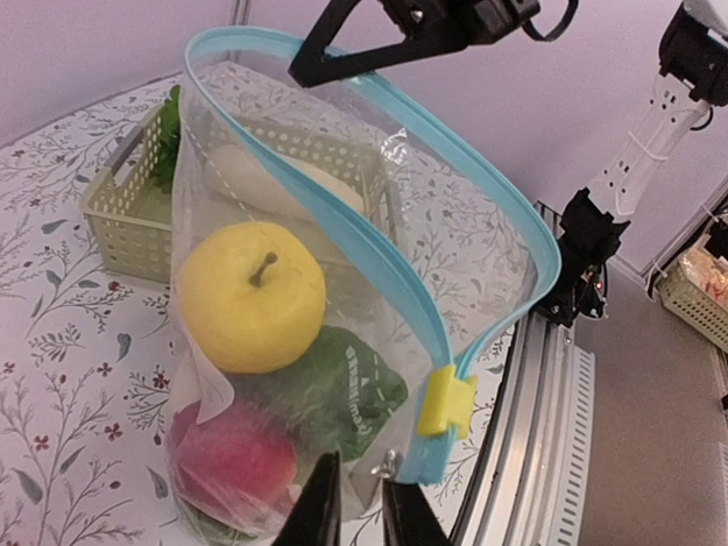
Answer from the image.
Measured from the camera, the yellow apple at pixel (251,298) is 6.8 in away.
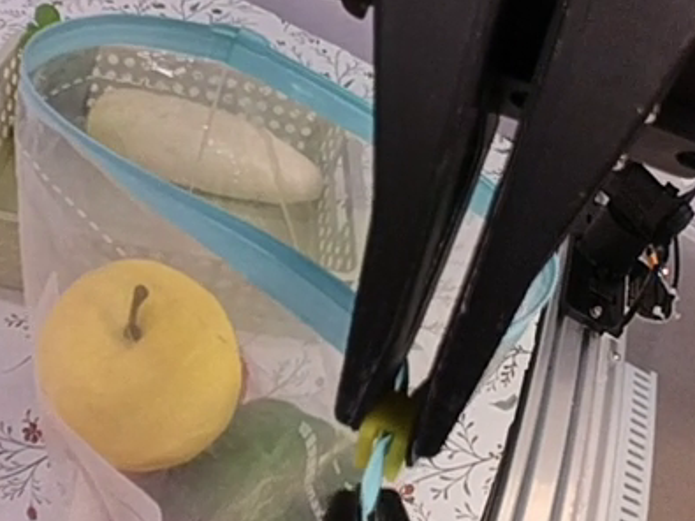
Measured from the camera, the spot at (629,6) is 2.6 in away.
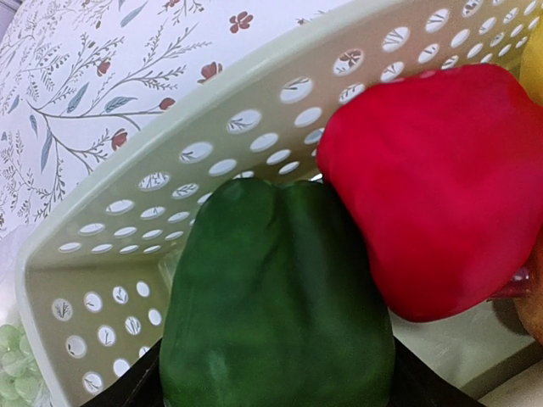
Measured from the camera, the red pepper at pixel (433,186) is 2.3 in away.
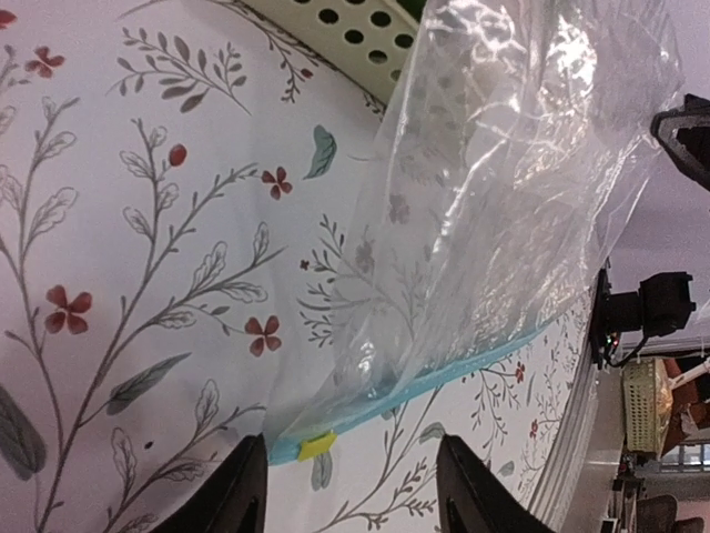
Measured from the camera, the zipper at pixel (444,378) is 7.3 in away.
